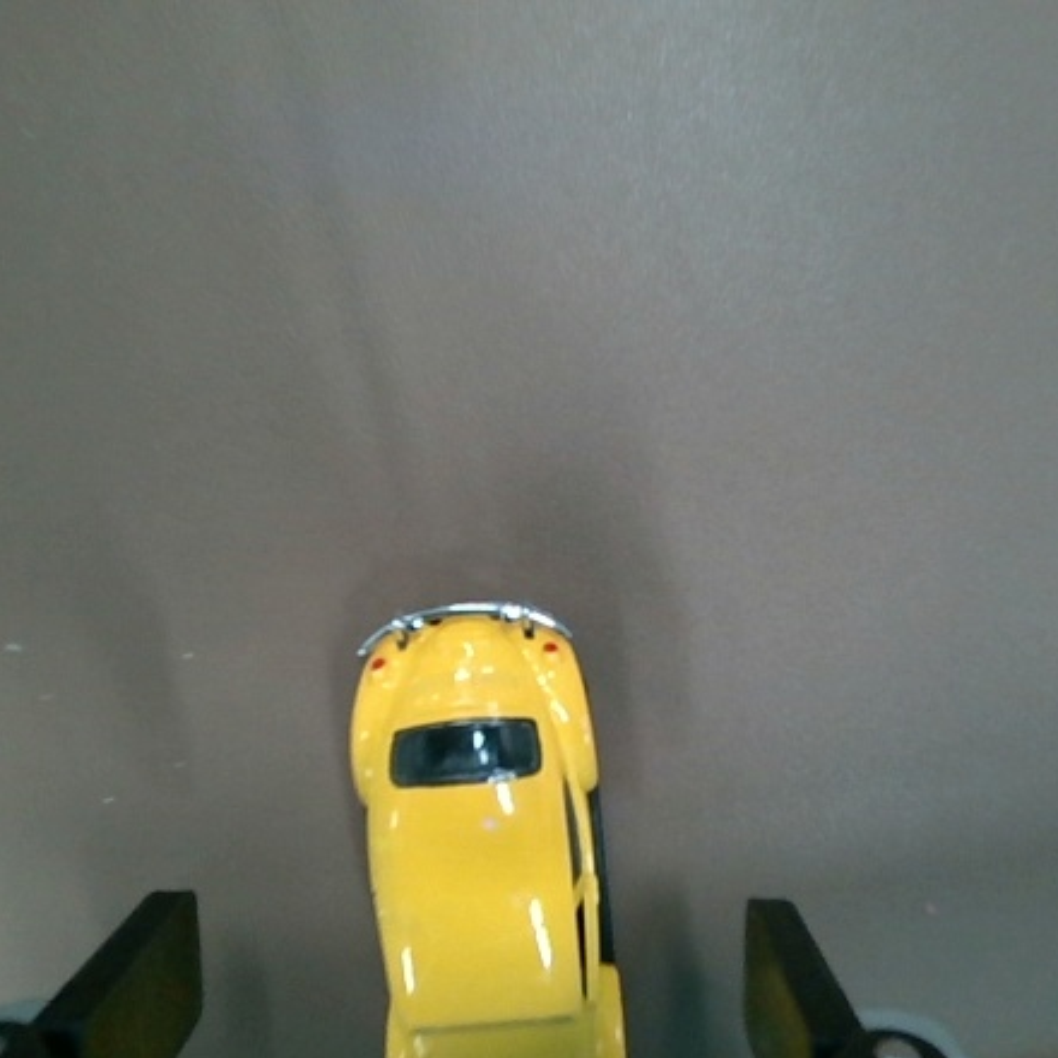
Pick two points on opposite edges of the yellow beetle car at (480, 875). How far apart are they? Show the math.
Physical size ~ 3.9 cm
Opposite edges: (373, 887), (601, 863)
Apparent size = sqrt((601 - 373)**2 + (887 - 863)**2) = 229 px
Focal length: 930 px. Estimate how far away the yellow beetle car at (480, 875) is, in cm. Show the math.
Distance from the camera = focal length * physical size / apparent size = 930 * 3.9 / 229 = 15.8 cm
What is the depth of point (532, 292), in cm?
17.8
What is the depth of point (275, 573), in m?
0.184
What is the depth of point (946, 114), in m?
0.175
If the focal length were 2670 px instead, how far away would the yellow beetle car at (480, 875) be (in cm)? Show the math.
Distance from the camera = focal length * physical size / apparent size = 2670 * 3.9 / 229 = 45.5 cm
